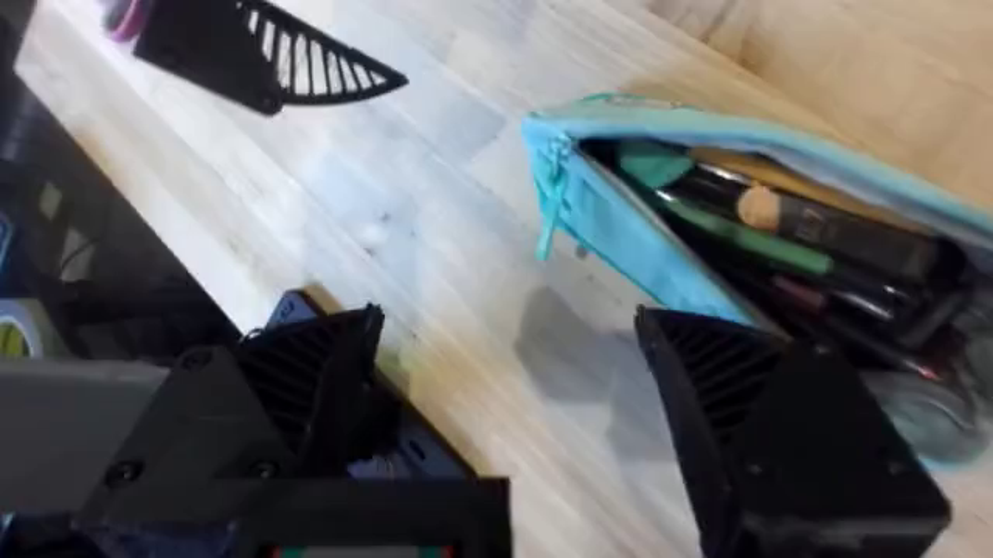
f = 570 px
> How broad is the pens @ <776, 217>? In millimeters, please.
20
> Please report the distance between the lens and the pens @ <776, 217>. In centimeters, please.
27.0
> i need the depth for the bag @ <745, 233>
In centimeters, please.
27.4
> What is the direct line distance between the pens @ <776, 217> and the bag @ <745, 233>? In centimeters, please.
1.5
